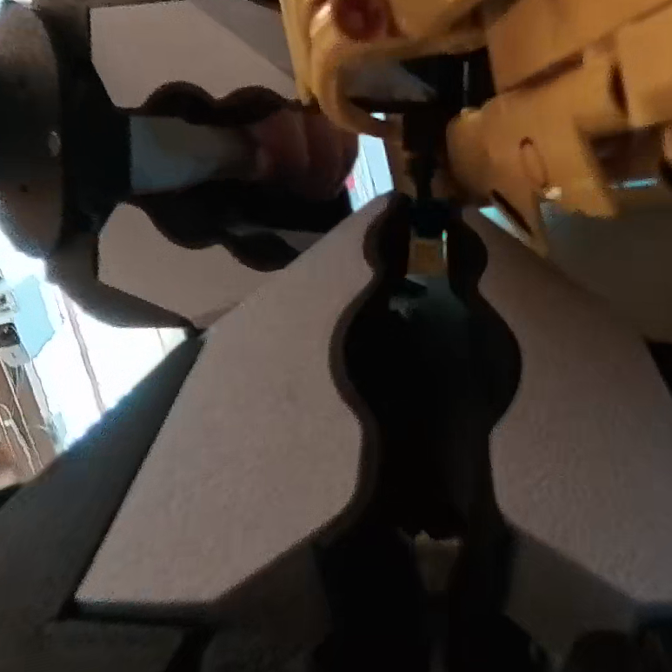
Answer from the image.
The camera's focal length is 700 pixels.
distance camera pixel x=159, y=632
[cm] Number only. 6.7
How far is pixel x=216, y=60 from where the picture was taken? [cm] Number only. 15.6
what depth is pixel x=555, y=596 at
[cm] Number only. 6.8
